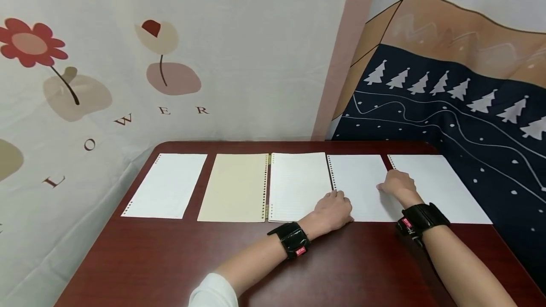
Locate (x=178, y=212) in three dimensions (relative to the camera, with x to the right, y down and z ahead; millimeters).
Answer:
(-263, 186, 554)

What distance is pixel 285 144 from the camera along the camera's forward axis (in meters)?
0.74

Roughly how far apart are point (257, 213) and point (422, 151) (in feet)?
2.03

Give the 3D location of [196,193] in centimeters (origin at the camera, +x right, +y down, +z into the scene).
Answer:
(-22.8, 13.5, 59.4)

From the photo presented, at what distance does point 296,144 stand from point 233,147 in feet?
0.76

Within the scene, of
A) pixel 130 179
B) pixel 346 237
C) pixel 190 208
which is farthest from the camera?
pixel 130 179

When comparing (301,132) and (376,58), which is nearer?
(376,58)

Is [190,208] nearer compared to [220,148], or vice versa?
[190,208]

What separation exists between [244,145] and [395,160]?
1.687 feet

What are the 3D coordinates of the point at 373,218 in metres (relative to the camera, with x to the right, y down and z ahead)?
(0.262, 0.189, 0.518)

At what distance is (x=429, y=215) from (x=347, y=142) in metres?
0.39

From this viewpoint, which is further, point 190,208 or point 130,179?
point 130,179

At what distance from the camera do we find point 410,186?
45.8 cm

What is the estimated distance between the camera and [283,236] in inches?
15.61

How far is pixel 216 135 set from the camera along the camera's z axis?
737 mm

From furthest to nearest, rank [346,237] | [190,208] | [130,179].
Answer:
[130,179] → [190,208] → [346,237]

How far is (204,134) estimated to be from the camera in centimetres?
73.1

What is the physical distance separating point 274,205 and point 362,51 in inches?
19.09

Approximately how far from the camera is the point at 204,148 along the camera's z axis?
0.72 meters

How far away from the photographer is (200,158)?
686 mm

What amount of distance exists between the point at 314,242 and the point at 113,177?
2.043 feet

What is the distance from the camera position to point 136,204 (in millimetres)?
575

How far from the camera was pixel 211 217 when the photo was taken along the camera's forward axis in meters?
0.53
